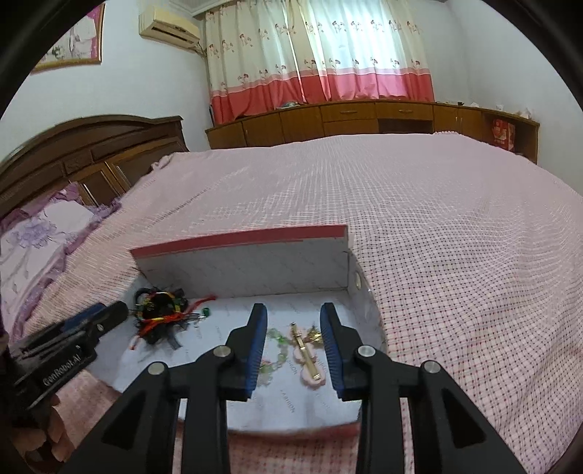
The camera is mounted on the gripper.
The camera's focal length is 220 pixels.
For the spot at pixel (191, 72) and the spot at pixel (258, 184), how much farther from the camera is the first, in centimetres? 93.9cm
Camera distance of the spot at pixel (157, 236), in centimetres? 45.8cm
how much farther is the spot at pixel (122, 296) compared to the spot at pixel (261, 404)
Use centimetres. 7.3cm
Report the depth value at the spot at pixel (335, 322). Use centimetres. 9.7cm
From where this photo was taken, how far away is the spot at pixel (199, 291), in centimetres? 27.0cm
